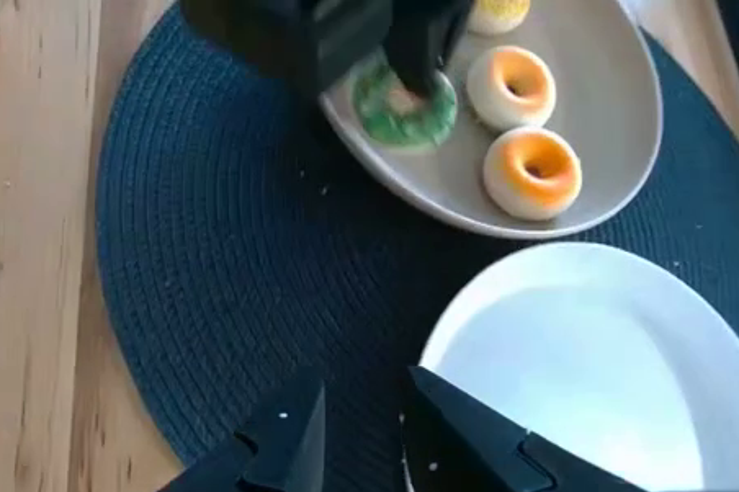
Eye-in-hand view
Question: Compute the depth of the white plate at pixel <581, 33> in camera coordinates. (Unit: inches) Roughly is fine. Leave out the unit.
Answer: 12

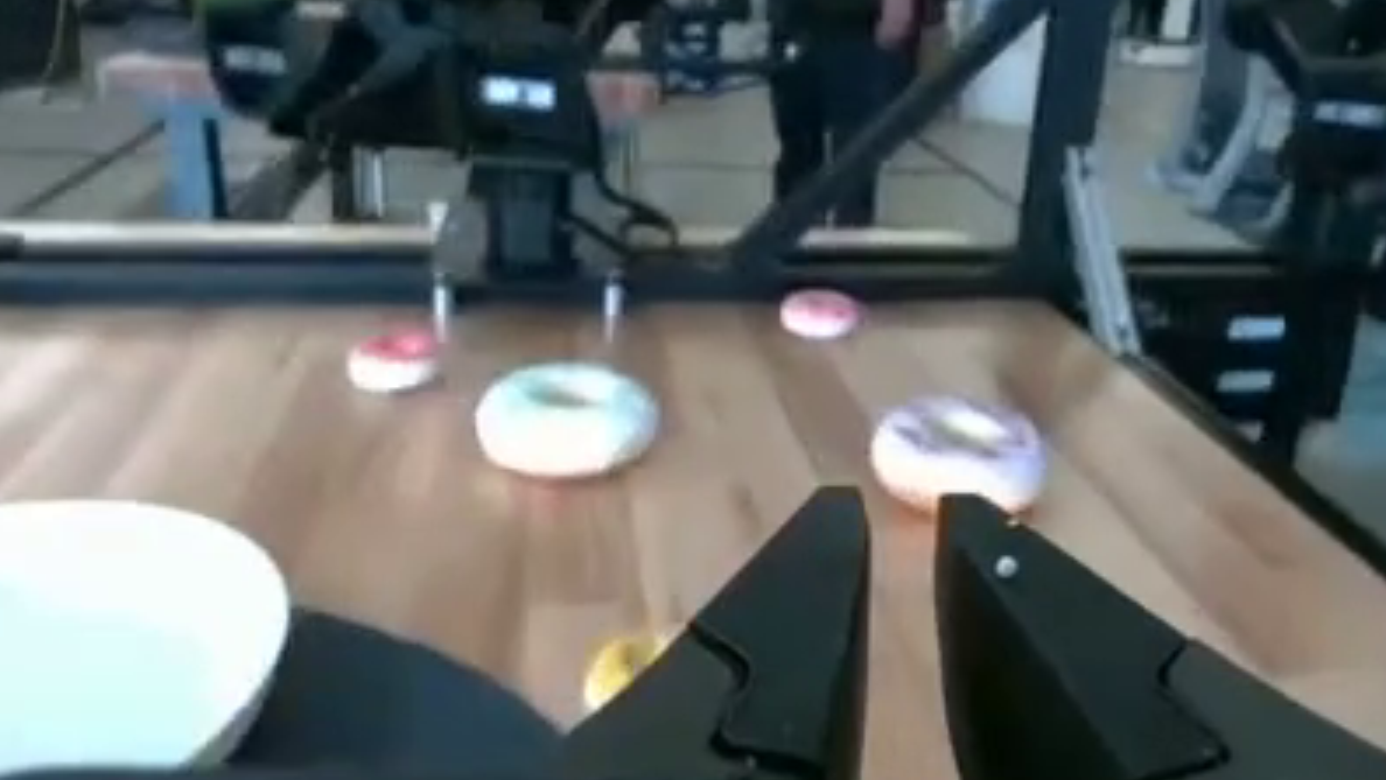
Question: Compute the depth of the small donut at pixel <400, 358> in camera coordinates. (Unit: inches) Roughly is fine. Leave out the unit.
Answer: 24

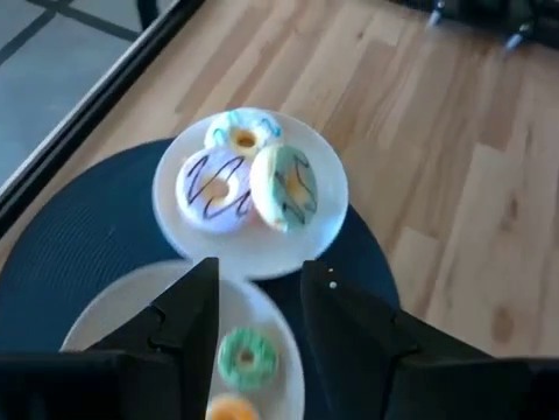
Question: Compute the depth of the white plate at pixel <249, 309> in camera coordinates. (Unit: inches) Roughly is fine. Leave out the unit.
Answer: 13

